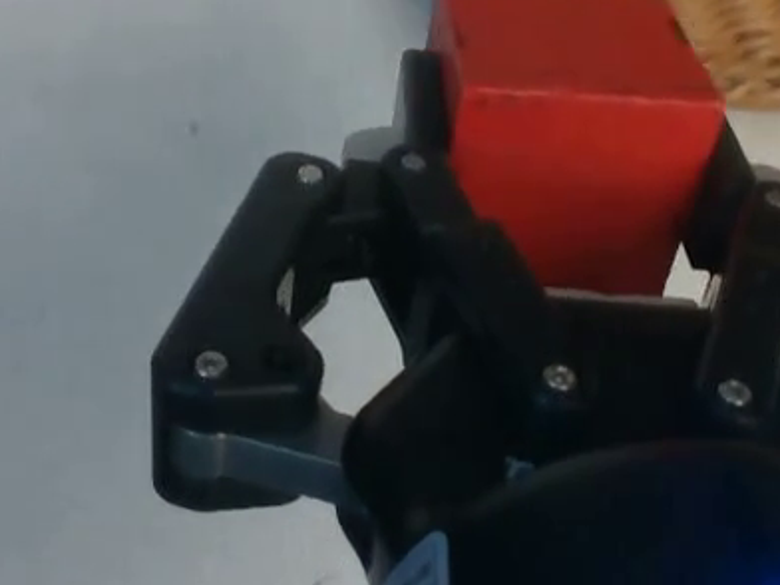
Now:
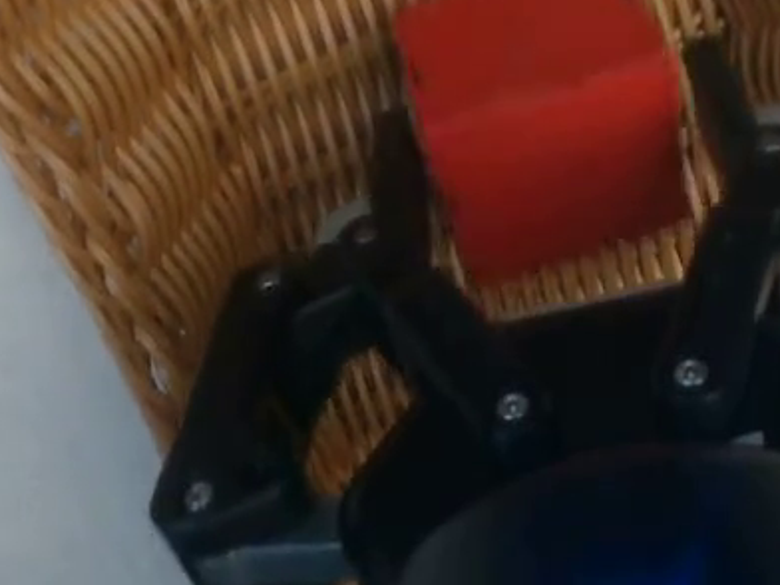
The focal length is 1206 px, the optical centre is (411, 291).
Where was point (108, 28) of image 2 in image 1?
out of view
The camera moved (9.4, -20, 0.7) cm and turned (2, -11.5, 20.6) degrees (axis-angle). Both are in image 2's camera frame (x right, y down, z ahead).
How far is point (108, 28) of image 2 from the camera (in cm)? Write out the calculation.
Same point in image 1: out of view, so can't triangulate
Estimated depth ~ 26.8 cm
